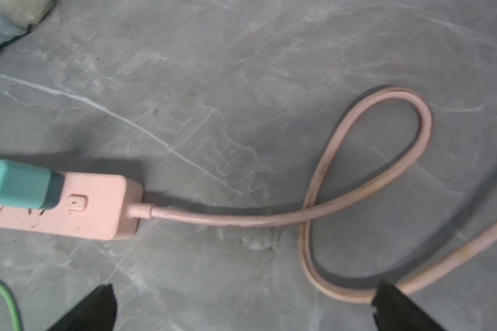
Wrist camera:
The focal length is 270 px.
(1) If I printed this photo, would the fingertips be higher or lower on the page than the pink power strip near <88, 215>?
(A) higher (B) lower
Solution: (B) lower
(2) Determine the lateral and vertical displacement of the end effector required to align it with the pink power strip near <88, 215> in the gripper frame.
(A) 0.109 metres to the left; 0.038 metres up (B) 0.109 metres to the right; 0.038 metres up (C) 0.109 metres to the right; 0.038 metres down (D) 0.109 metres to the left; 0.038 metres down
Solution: (D) 0.109 metres to the left; 0.038 metres down
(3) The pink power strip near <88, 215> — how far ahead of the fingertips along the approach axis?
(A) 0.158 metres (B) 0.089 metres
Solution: (B) 0.089 metres
